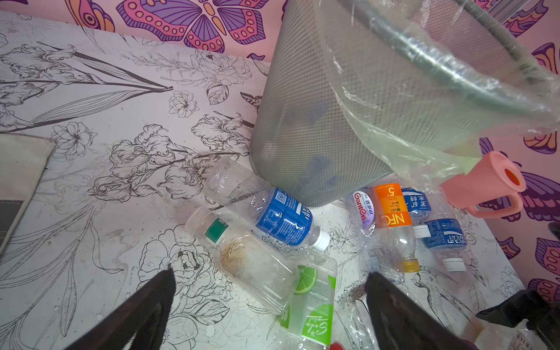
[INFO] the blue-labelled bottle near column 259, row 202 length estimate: 22.5 cm
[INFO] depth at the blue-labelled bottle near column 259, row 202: 30.0 cm
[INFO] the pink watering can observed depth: 43.1 cm
